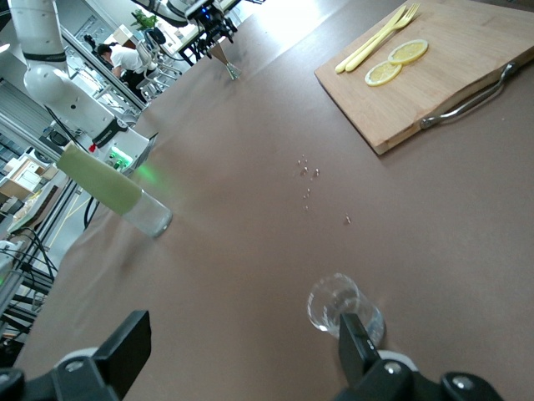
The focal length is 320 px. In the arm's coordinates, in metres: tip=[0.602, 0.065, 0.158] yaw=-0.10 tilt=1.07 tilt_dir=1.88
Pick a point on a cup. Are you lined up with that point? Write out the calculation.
Cup: pixel (336, 296)
Where the gripper would land if lowered straight down: (378, 399)
Error right in the image: about -0.018 m
Error up in the image: about 0.097 m
Image right, in the arm's axes = (cos(yaw), sin(yaw)) = (cos(-0.10), sin(-0.10)) = (0.995, -0.100)
Image up, in the arm's axes = (-sin(yaw), cos(yaw)) = (0.100, 0.995)
Move = error right * image right + error up * image up = -0.018 * (0.995, -0.100) + 0.097 * (0.100, 0.995) = (-0.008, 0.098) m
New position = tip + move = (0.602, 0.065) + (-0.008, 0.098) = (0.594, 0.163) m
Distance to move = sqrt((-0.008)^2 + 0.098^2) = 0.098 m
Lined up (within 0.02 m)? 0.098 >= 0.02, so no
